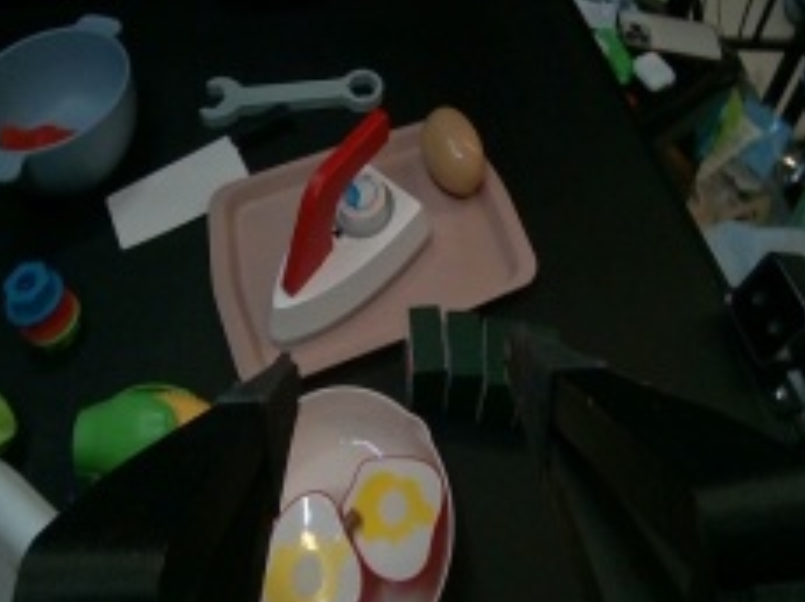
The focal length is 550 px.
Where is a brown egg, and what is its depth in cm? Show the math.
Position in the image: (453, 155)
Edge pixels: (424, 162), (480, 143)
Span in the image = √((480 − 424)² + (162 − 143)²) = 59 px
Actual span ≈ 4.4 cm
Depth = focal length × actual span / span in the image = 550 × 4.4 / 59 = 41.0 cm
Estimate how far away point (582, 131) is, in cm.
47.1
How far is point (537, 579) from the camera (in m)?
0.296
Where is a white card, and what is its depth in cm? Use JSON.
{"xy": [183, 190], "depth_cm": 42.9}
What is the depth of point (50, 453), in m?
0.327
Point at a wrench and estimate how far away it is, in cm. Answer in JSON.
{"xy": [299, 99], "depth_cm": 47.6}
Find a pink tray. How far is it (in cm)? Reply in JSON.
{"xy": [470, 253], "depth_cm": 40.0}
